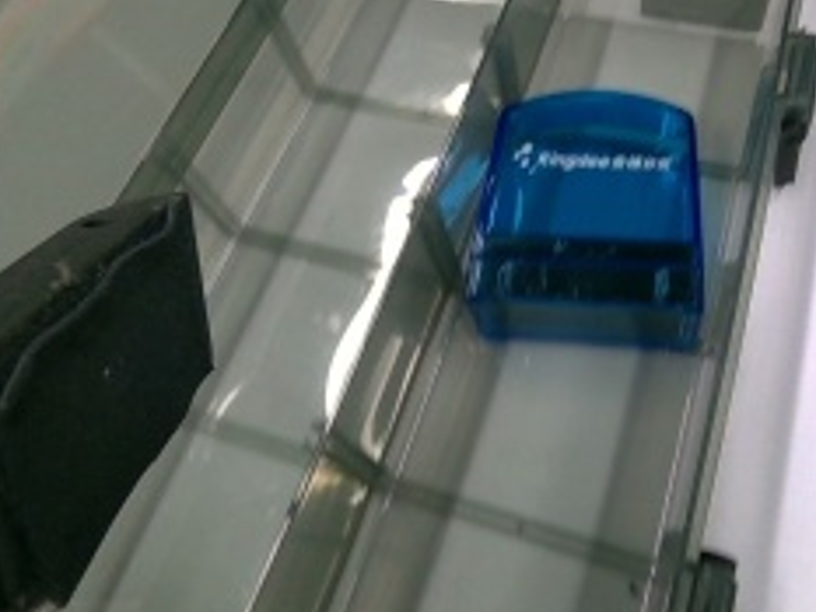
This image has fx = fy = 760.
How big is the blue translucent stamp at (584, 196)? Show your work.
Actual size ≈ 6.0 cm
Edge pixels: (584, 92), (584, 340)
Apparent size = 340 − 92 = 248 px
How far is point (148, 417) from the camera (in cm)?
7.9
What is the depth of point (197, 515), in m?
0.168
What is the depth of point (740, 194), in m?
0.191
